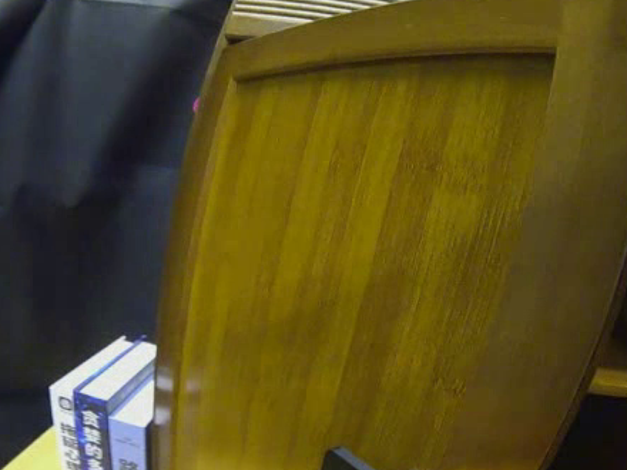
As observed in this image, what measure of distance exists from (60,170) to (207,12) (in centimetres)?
34.0

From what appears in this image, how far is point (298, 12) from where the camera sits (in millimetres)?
293

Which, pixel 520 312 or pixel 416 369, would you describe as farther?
pixel 416 369

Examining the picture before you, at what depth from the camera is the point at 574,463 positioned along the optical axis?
0.524 m

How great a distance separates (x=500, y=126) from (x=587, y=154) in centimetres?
3.0

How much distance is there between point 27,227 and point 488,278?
617mm

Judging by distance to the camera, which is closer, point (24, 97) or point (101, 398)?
point (101, 398)

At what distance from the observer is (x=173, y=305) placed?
1.010 feet

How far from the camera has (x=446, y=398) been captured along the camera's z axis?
0.410 ft

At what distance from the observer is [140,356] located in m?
0.465

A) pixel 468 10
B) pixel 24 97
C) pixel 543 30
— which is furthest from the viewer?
pixel 24 97

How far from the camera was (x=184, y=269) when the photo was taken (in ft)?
0.972

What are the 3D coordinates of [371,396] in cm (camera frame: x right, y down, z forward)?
(2.0, 6.3, 14.8)

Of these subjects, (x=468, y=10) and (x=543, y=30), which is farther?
(x=468, y=10)

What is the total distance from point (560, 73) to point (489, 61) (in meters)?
0.026

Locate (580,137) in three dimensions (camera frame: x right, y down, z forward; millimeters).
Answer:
(67, -30, 100)

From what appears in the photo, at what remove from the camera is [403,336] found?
0.461ft

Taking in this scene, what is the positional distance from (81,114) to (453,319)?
61.2 cm

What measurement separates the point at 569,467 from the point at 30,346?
0.859 metres

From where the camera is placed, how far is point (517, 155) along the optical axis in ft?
0.383

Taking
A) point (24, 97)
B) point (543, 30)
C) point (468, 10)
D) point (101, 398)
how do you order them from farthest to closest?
point (24, 97) > point (101, 398) > point (468, 10) > point (543, 30)

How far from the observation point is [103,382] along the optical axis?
376 mm

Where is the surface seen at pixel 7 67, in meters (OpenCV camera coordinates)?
(-0.415, -0.272, 0.480)
